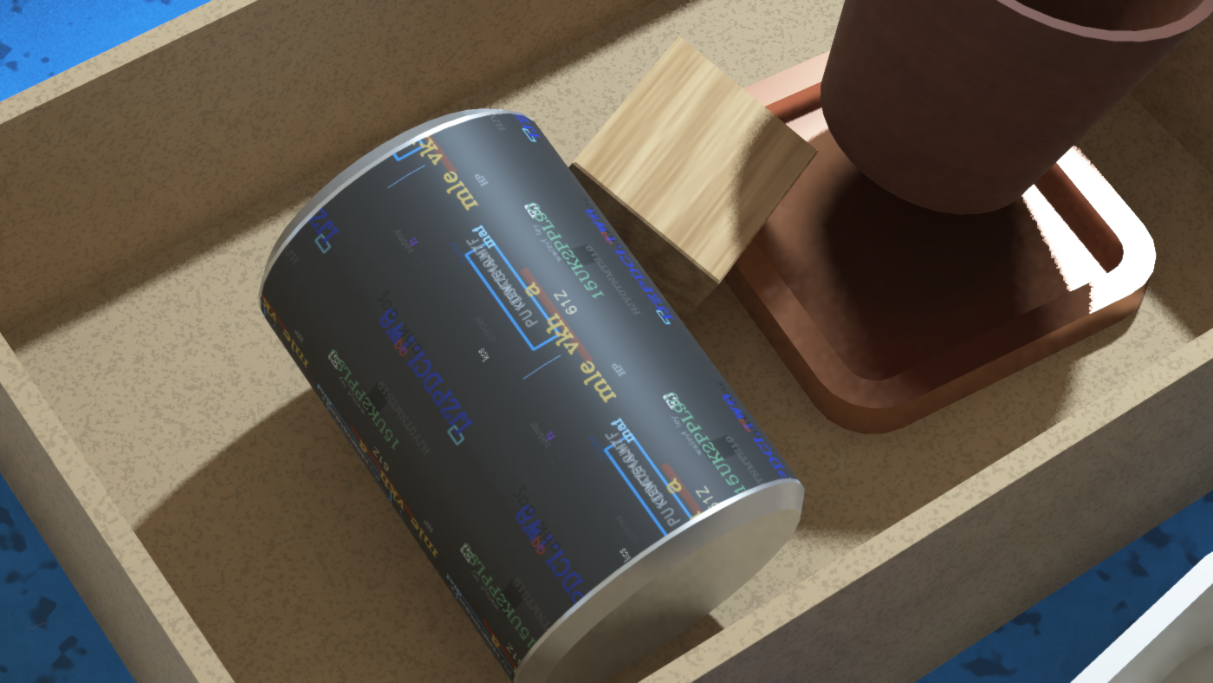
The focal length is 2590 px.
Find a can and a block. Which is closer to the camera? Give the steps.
Can: at (526, 397), depth ~ 52.3 cm
Block: at (690, 173), depth ~ 59.9 cm
Compare the depths: 52.3 < 59.9
Answer: can
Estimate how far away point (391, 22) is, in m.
0.623
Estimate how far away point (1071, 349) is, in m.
0.626
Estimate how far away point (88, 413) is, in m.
0.610
